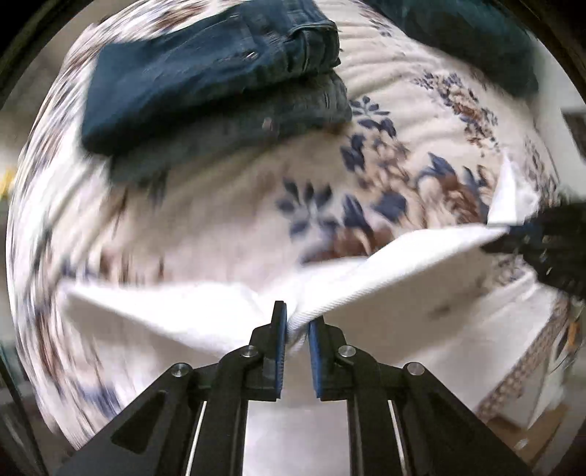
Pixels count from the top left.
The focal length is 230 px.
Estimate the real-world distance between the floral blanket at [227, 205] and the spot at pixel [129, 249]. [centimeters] 16.0
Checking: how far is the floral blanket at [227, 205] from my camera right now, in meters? 0.258
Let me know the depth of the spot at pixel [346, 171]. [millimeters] 266
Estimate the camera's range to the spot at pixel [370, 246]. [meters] 0.252
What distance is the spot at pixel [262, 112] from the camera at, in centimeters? 22.7
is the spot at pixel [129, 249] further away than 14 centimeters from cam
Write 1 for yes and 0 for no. 1
